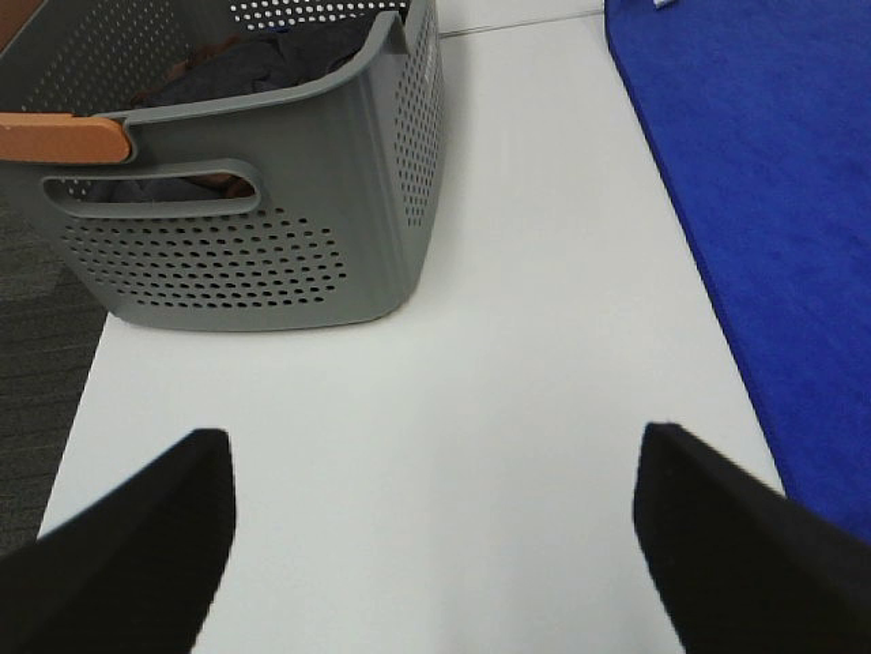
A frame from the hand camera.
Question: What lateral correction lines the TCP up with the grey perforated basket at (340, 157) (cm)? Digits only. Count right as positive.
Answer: -4.4

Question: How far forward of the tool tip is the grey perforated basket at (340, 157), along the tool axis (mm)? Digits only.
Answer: 250

